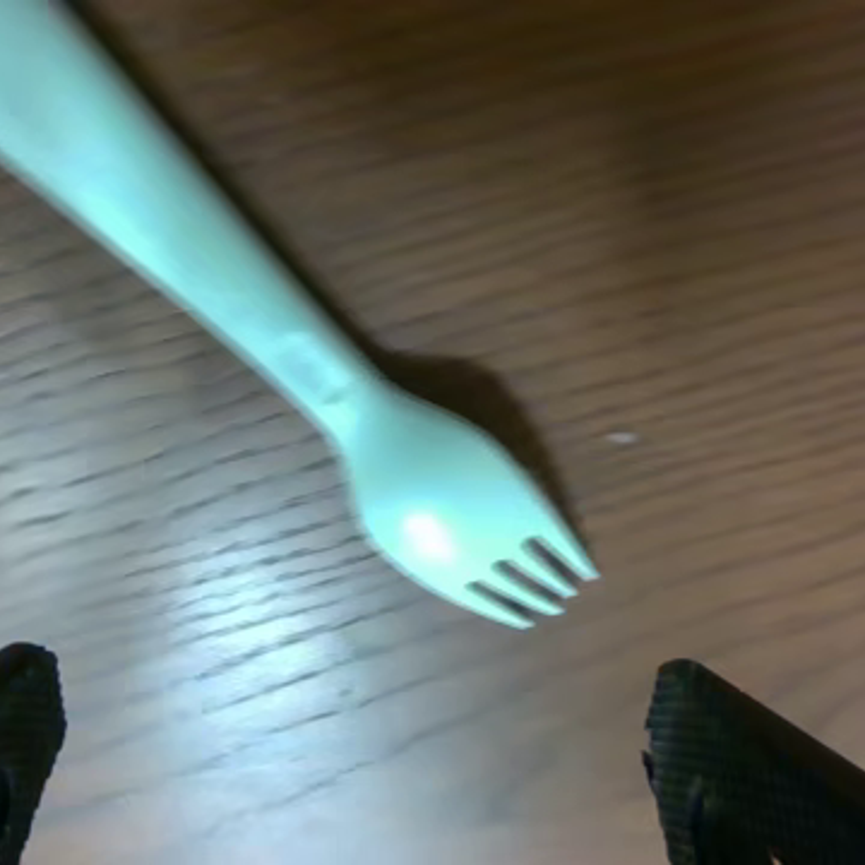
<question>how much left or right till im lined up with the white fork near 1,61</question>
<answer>Estimate: 0.045 meters left.</answer>
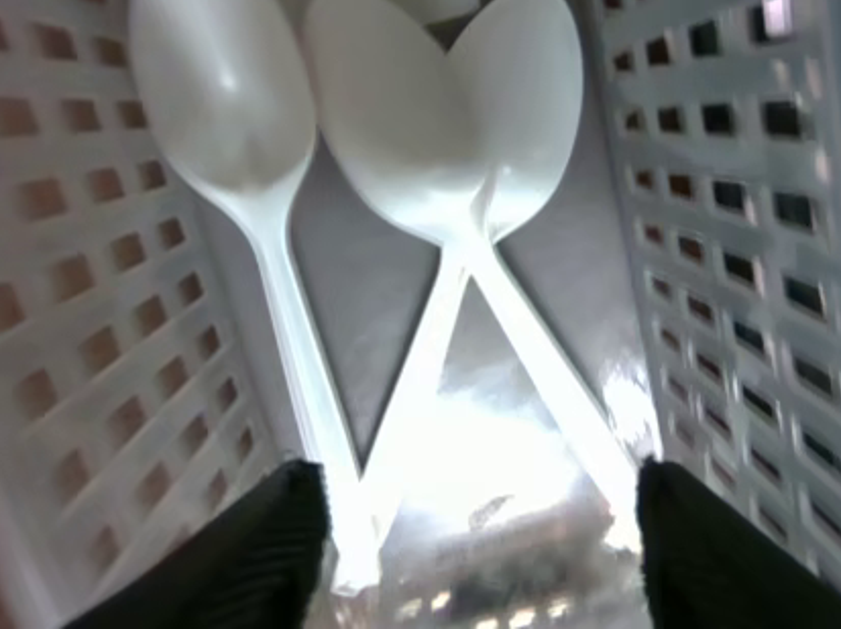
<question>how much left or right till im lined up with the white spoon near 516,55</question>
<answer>Estimate: 0.011 meters right.</answer>
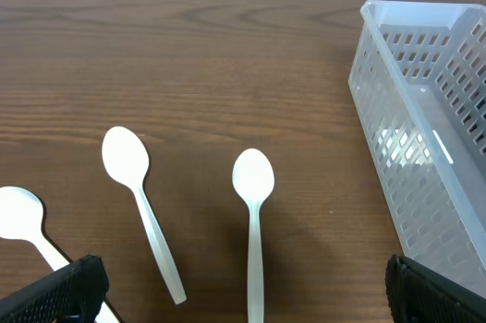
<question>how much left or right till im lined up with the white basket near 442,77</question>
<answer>Estimate: 0.232 meters right.</answer>
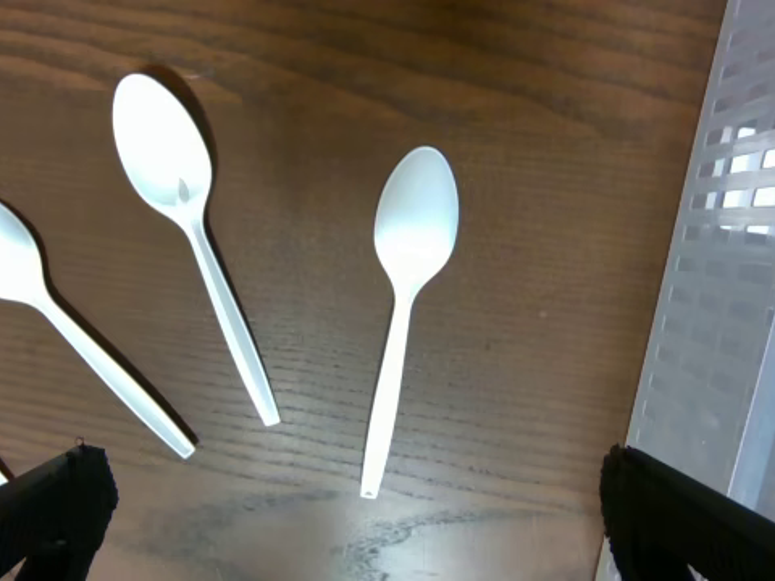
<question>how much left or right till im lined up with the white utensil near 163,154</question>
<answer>Estimate: 0.082 meters left.</answer>
